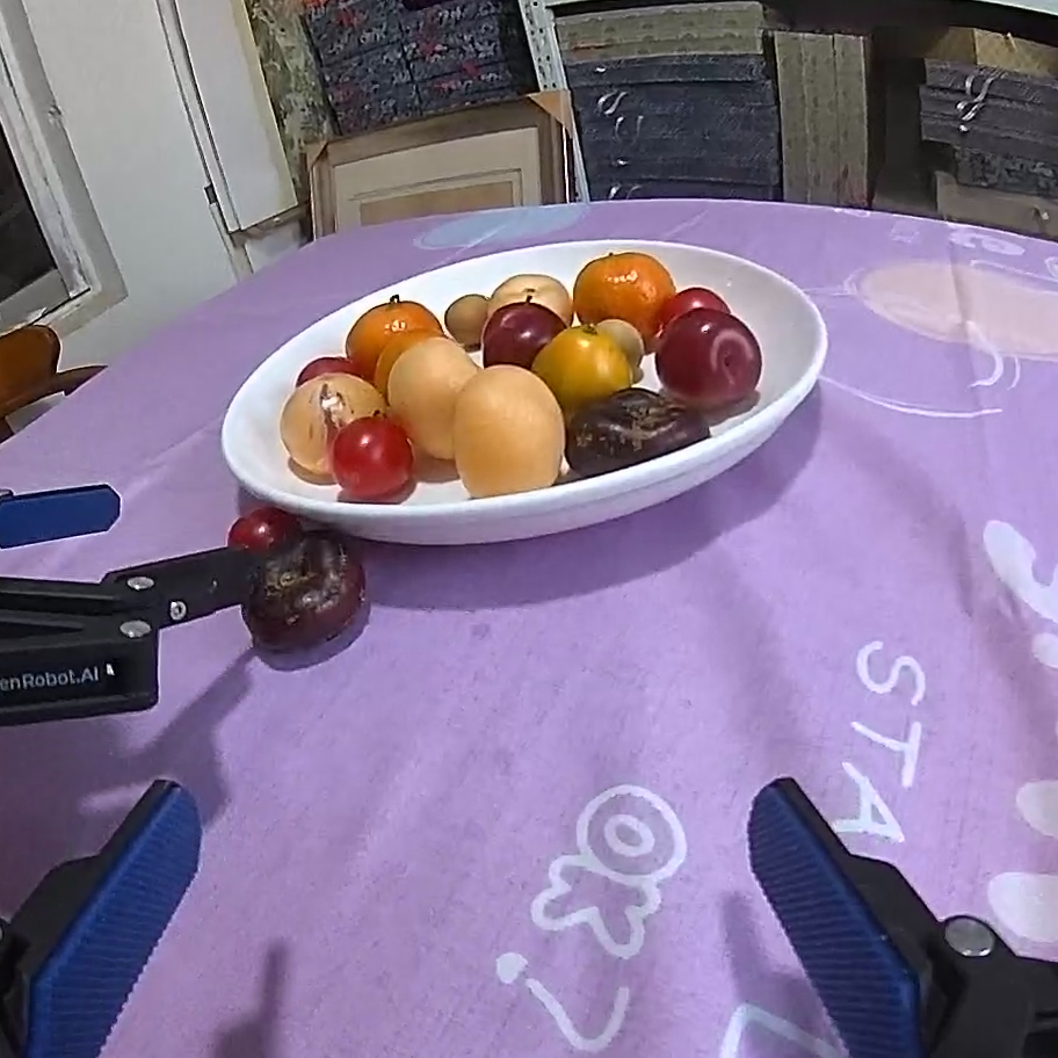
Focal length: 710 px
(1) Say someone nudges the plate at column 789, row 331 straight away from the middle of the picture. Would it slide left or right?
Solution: right
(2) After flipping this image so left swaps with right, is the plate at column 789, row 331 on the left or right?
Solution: left
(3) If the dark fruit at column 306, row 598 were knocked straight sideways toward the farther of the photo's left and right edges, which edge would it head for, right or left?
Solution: right
